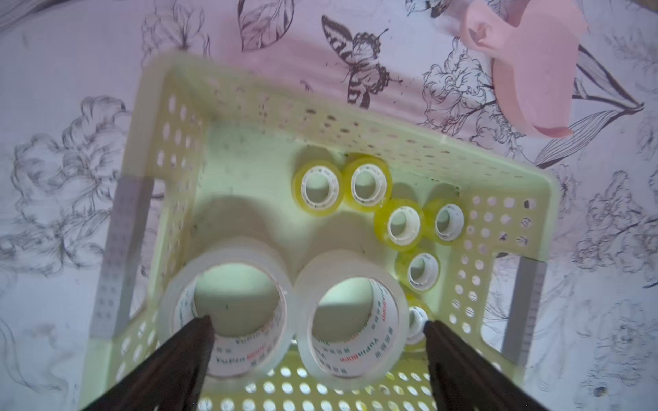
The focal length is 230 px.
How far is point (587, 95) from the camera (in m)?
0.298
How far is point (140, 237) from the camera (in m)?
0.127
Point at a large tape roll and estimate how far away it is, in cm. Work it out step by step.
Pixel: (348, 364)
Endpoints: (297, 321), (408, 316)
Apparent size = √((408 - 297)² + (321 - 316)²) = 111 px
Actual size ≈ 9.4 cm
Distance from the camera = focal length · actual size / apparent size = 230 · 9.4 / 111 = 19.5 cm
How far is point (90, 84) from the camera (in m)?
0.178
